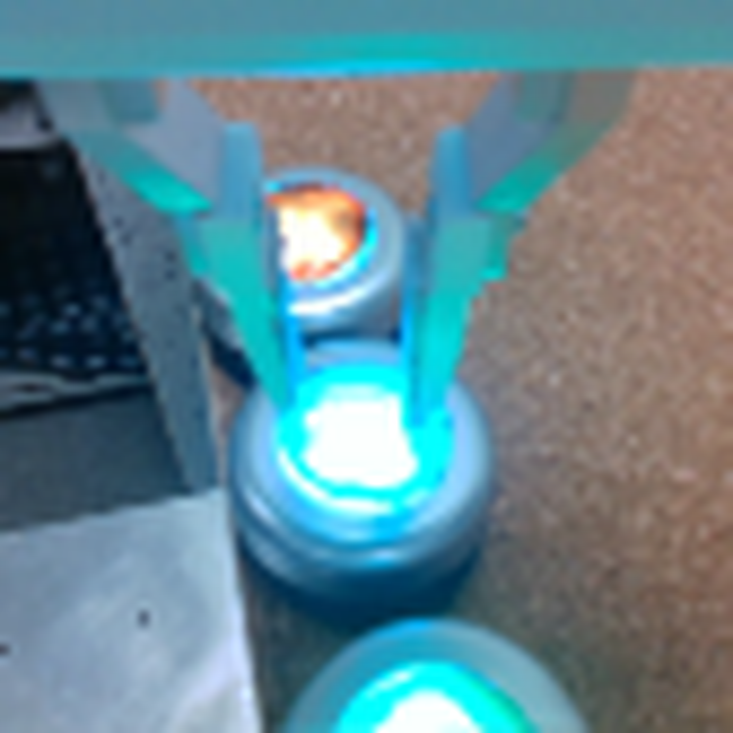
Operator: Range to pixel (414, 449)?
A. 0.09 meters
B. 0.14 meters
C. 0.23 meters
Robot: C
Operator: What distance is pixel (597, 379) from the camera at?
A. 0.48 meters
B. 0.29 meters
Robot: B
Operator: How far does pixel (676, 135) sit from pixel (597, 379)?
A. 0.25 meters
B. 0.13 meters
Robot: B
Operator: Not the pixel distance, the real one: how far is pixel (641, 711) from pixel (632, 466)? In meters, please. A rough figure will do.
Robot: 0.07 meters
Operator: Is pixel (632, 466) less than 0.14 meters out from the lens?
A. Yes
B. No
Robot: B
